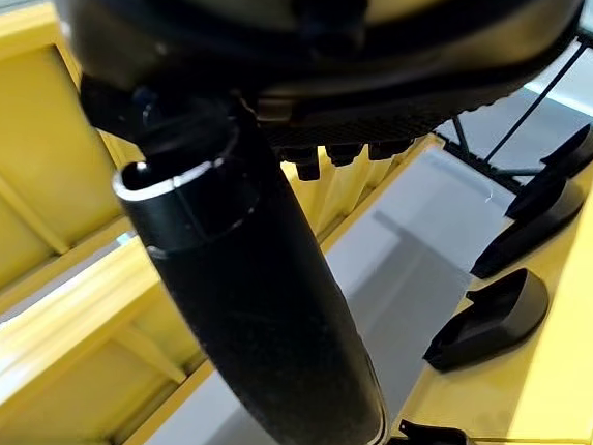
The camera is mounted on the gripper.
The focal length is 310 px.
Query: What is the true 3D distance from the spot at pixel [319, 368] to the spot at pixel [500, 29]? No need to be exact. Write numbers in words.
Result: seven centimetres
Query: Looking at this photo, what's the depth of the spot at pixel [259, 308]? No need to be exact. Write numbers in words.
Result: six centimetres
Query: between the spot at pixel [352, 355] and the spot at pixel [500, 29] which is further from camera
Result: the spot at pixel [352, 355]
